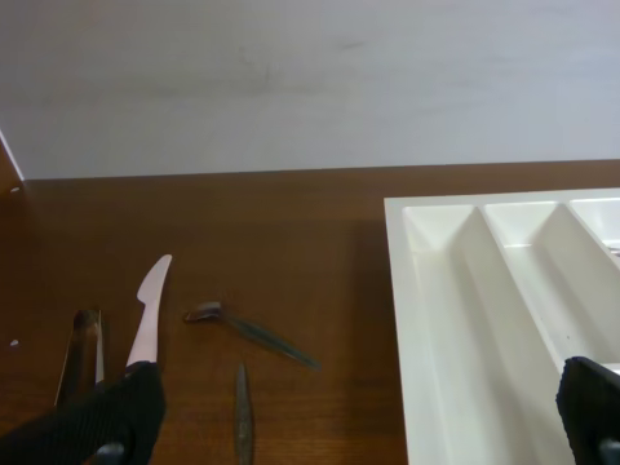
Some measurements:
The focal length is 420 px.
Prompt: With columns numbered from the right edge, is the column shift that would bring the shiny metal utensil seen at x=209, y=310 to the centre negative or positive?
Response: negative

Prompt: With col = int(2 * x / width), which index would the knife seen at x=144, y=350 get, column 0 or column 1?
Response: column 0

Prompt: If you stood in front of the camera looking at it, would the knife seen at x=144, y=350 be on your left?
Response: no

